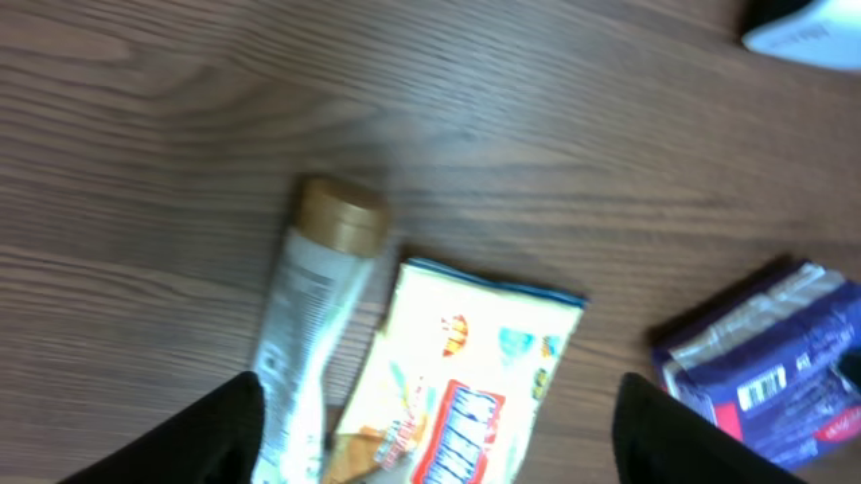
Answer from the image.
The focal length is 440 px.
Prompt: What distance lies between the purple packet near column 745, row 369 and the tips of the gripper?
Response: 27.5 cm

Prompt: left or right of the jaws: the snack bag near column 471, row 340
Response: Right

Prompt: In gripper-forward terms, how far away is the snack bag near column 471, row 340 from the tips?
Response: 14.4 cm

